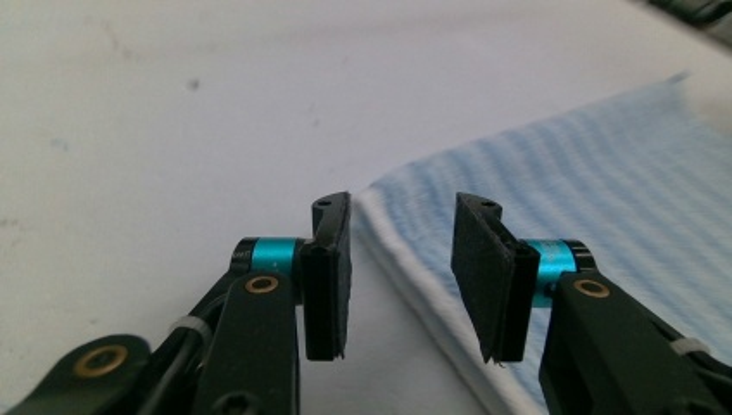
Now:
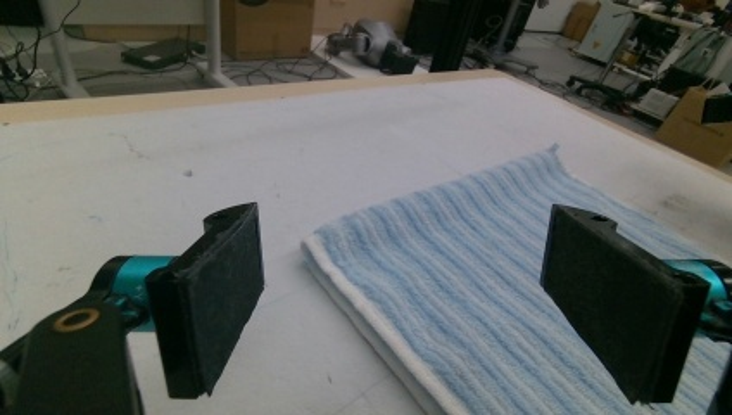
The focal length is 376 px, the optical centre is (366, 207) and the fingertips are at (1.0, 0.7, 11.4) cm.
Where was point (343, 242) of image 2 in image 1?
[412, 204]
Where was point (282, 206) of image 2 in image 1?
[321, 140]
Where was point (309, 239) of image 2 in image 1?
[365, 196]
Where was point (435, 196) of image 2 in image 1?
[533, 140]
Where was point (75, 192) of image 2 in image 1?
[32, 107]
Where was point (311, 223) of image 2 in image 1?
[362, 169]
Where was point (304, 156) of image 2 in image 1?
[349, 73]
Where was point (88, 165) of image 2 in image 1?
[54, 67]
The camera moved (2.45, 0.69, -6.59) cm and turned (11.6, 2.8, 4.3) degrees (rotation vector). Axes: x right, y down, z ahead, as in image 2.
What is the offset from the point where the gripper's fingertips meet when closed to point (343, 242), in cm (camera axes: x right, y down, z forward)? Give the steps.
Match in image 1: (412, 204)
Lens distortion: small
Corrected for the turn = (412, 204) rotated by (-11.6, -2.8, -4.3) degrees = (397, 278)
Parallax in x = 397 - 343 = 54 px
Pixels from centre = 397 - 366 = 31 px
Depth = (focal length · move right - pixels from centre · move ahead) / parallax = (376 · 2.45 - 31 · (-6.59)) / 54 = (921.2 - (-204.29)) / 54 = 1125.49 / 54 = 20.8 cm
Right of the camera = (x - centre x) · depth / focal length = (343 - 366) · 20.8 / 376 = -1.3 cm
Down from the camera = (y - centre y) · depth / focal length = (242 - 207) · 20.8 / 376 = 1.9 cm
From the fingertips = (right, down, depth) - fingertips = (-1.3, 1.9, 20.8) - (1.0, 0.7, 11.4) = (-2.3, 1.2, 9.4) cm
Would closing now pinch that exact spot? no
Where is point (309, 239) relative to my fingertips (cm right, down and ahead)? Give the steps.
Match in image 1: (365, 196)
Lens distortion: small
Corrected for the turn = (365, 196) rotated by (-11.6, -2.8, -4.3) degrees = (348, 274)
Parallax in x = 348 - 309 = 39 px
Pixels from centre = 348 - 366 = -18 px
Depth = (focal length · move right - pixels from centre · move ahead) / parallax = (376 · 2.45 - (-18) · (-6.59)) / 39 = (921.2 - 118.62) / 39 = 802.58 / 39 = 20.6 cm
Right of the camera = (x - centre x) · depth / focal length = (309 - 366) · 20.6 / 376 = -3.1 cm
Down from the camera = (y - centre y) · depth / focal length = (239 - 207) · 20.6 / 376 = 1.8 cm
From the fingertips = (right, down, depth) - fingertips = (-3.1, 1.8, 20.6) - (1.0, 0.7, 11.4) = (-4.1, 1.1, 9.2) cm
Would closing now pinch that exact spot? no
